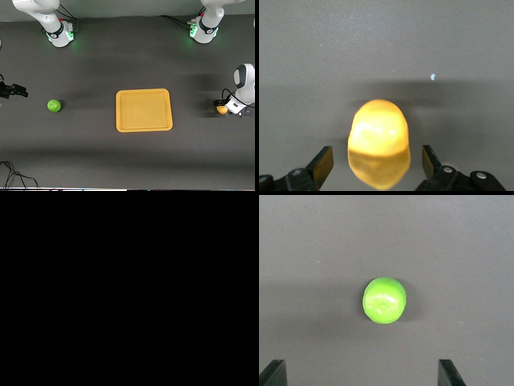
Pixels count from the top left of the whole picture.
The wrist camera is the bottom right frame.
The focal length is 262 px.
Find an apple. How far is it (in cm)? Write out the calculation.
Position in the image: (385, 301)
Endpoints: (384, 277), (384, 324)
Size in pixels = 324 - 277 = 47 px
Physical size ~ 7.9 cm
Depth = focal length * physical size / size in pixels = 262 * 7.9 / 47 = 44.0 cm
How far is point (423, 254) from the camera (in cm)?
47.2
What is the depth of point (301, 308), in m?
0.51
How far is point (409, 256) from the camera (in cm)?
47.5
